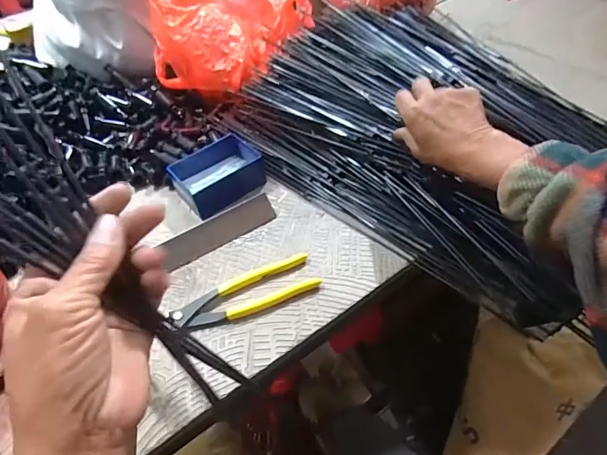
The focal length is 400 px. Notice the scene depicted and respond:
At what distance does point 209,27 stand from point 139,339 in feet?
1.709

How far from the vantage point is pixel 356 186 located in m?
0.524

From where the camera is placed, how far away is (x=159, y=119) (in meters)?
0.668

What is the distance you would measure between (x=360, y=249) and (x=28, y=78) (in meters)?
0.626

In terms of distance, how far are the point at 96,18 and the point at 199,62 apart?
0.240 m

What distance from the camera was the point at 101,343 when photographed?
0.179 metres

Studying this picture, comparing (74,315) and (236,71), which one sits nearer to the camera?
(74,315)

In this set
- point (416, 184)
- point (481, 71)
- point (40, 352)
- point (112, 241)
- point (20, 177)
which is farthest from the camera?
point (481, 71)

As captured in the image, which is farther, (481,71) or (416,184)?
(481,71)

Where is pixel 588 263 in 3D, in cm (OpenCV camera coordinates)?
(20.4, 2.6, 28.9)

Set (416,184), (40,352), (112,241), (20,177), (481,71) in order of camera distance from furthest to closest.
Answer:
(481,71), (20,177), (416,184), (112,241), (40,352)

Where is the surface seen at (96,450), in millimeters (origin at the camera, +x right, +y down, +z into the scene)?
(-89, 96, 172)

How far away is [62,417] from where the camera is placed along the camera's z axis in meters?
0.162

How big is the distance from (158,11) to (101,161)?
233 mm

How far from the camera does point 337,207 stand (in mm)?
521

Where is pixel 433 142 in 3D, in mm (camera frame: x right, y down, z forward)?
(131, -86, 405)

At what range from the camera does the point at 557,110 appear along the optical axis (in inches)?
21.14

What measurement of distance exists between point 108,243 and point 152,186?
40.7 cm

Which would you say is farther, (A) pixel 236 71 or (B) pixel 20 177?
(A) pixel 236 71

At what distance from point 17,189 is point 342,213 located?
43.1cm

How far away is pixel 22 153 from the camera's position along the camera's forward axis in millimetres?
574

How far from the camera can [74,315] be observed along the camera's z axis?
17.4 cm

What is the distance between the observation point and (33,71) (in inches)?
27.33
